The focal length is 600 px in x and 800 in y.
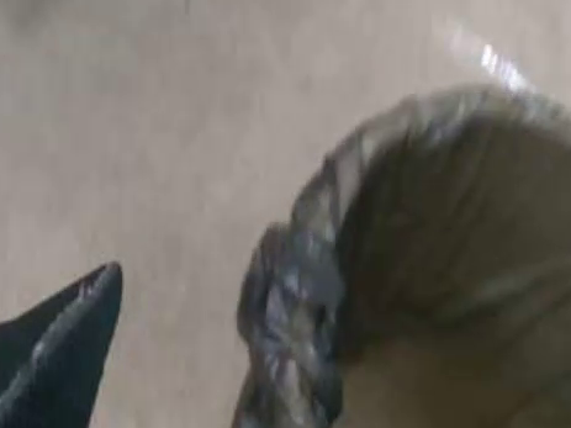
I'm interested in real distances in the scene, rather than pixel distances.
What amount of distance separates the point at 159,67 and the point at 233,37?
3.20 inches

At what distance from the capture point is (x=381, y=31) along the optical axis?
0.652 meters

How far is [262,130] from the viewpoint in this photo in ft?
1.748

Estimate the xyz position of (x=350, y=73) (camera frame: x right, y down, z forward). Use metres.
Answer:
(0.064, -0.102, 0.605)

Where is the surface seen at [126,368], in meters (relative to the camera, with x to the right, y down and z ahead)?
(-0.103, 0.076, 0.388)

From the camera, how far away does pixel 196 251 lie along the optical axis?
451 millimetres

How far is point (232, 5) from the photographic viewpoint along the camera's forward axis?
0.593 meters

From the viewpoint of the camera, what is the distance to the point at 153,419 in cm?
37.7

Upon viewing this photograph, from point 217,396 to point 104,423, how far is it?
7.5 centimetres

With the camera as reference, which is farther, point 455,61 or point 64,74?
point 455,61

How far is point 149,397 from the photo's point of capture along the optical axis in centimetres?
38.4

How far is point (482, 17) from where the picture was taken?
726 millimetres

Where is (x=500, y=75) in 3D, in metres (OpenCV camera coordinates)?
(0.243, -0.116, 0.695)

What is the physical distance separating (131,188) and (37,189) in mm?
65

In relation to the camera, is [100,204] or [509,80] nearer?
[100,204]

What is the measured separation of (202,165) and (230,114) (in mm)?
54

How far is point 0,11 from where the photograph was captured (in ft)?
1.619

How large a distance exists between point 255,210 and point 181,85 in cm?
10.8

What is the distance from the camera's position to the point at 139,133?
1.588 ft

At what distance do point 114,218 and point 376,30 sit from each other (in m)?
0.337
